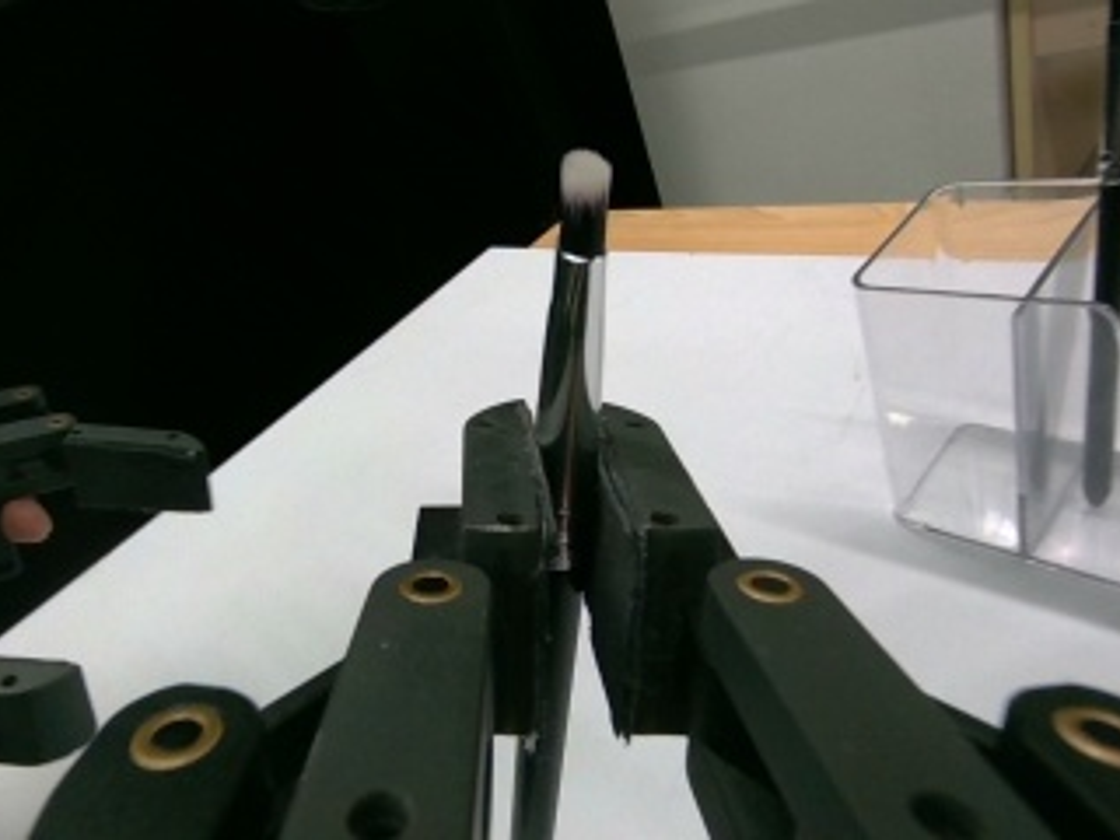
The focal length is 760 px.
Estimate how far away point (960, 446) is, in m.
0.229
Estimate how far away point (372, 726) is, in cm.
5.3
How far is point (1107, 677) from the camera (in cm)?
20.5
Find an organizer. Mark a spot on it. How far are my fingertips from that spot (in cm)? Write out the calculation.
Where the fingertips would meet: pixel (551, 463), depth: about 11.2 cm
Organizer: pixel (1090, 488), depth: about 20.6 cm
Ahead = object depth - fingertip depth = 20.6 - 11.2 = 9.4 cm
Right of the fingertips: about 15.5 cm
Down from the fingertips: about 1.2 cm
Distance = sqrt(ahead^2 + right^2 + down^2) = sqrt(9.4^2 + 15.5^2 + 1.2^2) = 18.2 cm
